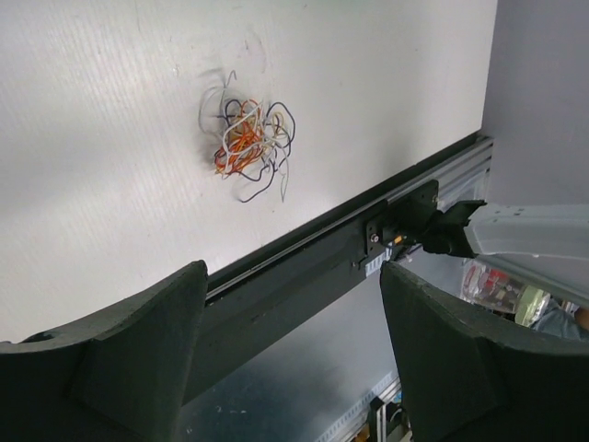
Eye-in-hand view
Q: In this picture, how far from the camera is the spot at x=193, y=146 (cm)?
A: 36.6 centimeters
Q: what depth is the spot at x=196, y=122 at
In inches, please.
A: 14.1 inches
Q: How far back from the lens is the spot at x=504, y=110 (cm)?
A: 72.3 centimeters
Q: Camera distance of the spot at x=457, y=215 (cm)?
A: 53.3 centimeters
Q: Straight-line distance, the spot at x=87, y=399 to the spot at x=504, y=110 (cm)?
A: 84.5 centimeters
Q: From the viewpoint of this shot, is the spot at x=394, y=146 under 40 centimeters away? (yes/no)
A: no
